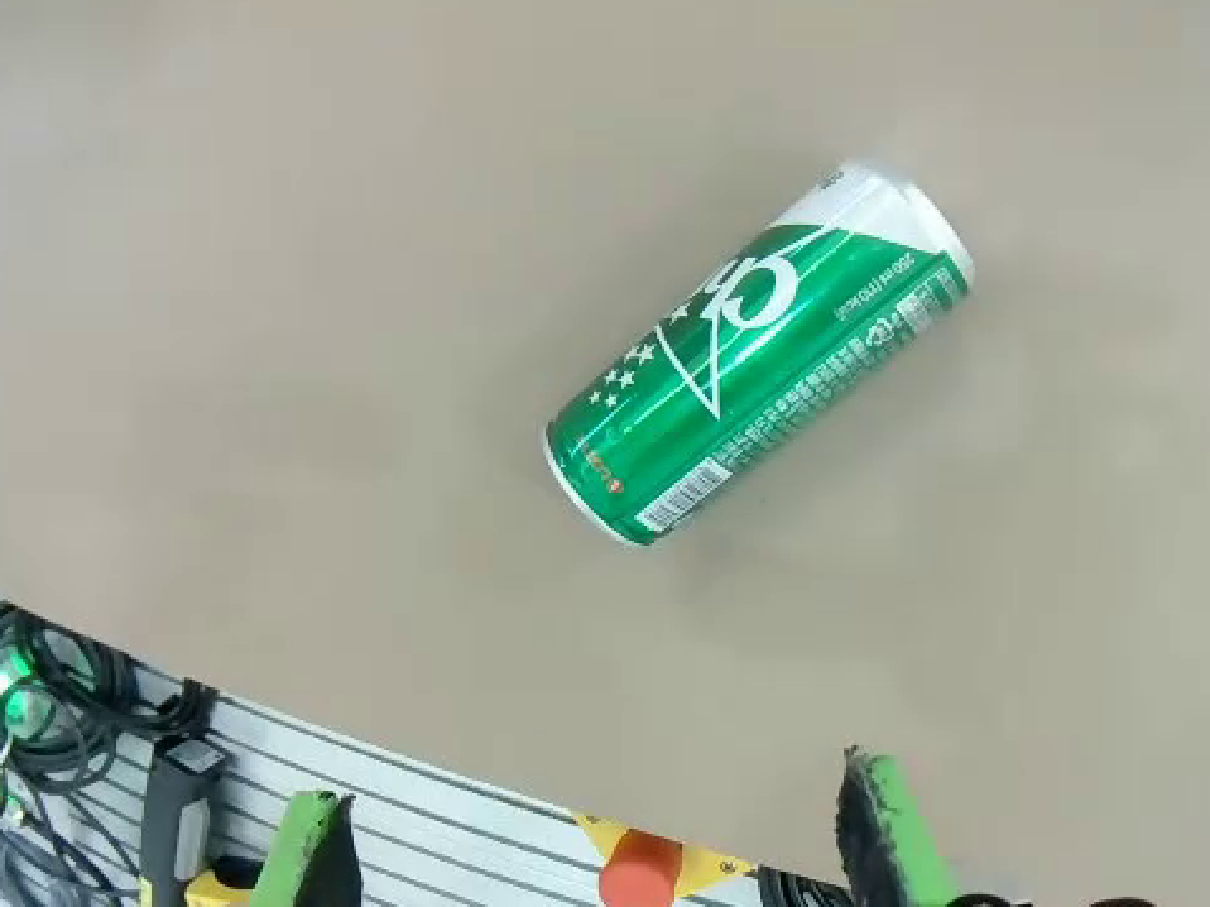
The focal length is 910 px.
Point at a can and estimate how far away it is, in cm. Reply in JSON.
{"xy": [842, 281], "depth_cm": 24.2}
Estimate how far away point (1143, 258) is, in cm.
25.5
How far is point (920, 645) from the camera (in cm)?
31.1
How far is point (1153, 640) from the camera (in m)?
0.28
